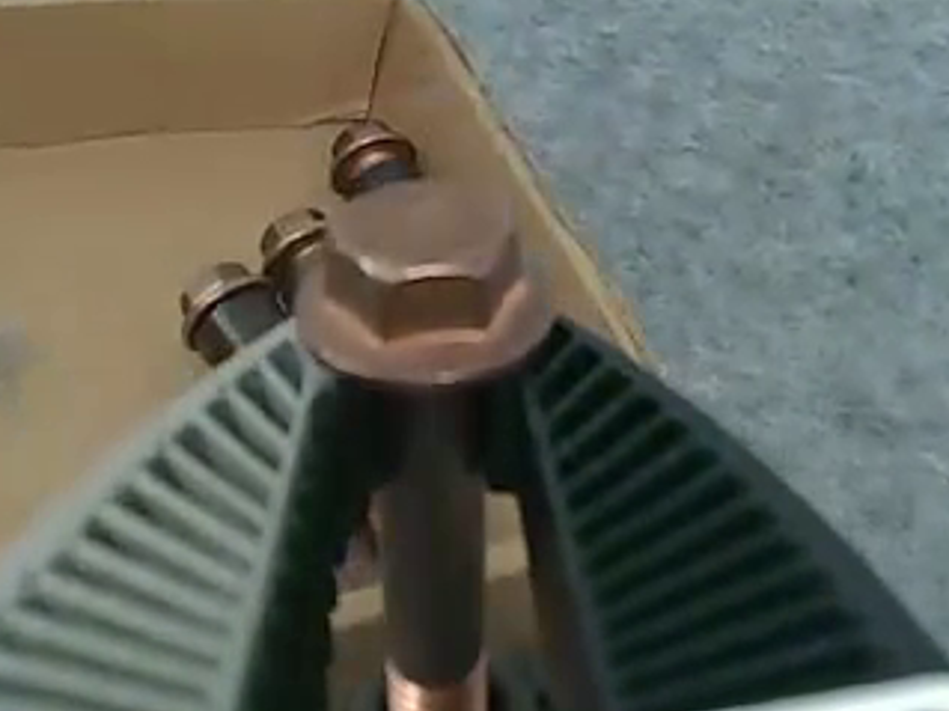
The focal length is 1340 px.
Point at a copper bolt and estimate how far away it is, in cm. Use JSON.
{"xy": [376, 153], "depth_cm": 30.2}
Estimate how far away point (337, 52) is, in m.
0.31
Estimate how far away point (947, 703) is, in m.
0.08
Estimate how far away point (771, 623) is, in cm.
8.4
